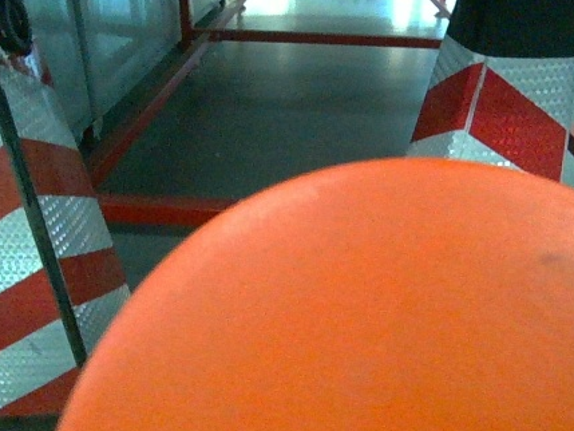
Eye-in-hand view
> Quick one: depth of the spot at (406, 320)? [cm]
The depth is 7.5 centimeters.
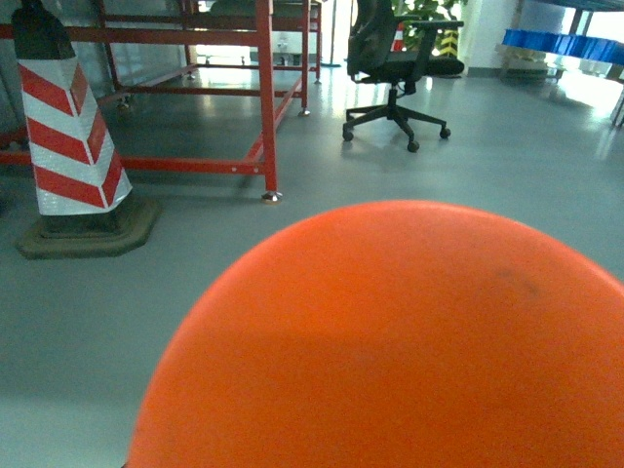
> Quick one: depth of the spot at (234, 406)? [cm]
The depth is 7.5 centimeters.
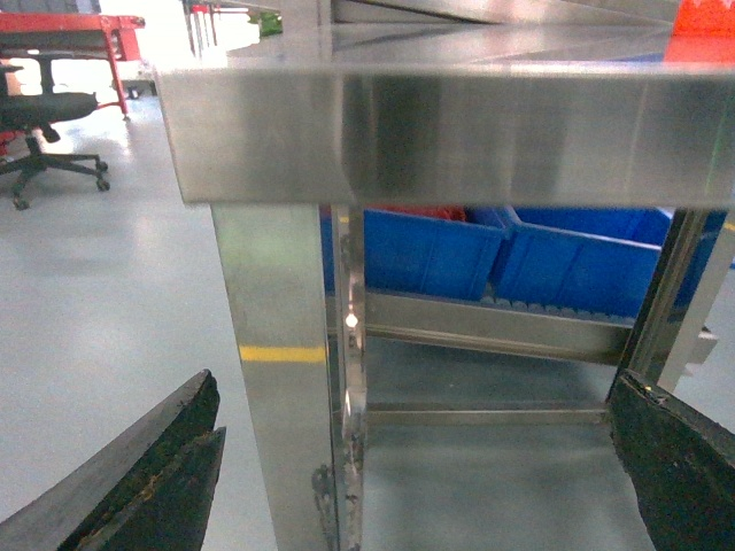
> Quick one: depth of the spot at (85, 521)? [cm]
The depth is 6.2 centimeters.
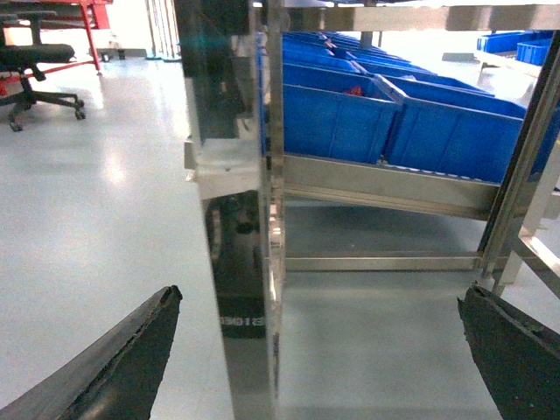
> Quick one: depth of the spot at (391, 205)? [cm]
The depth is 91.3 centimeters.
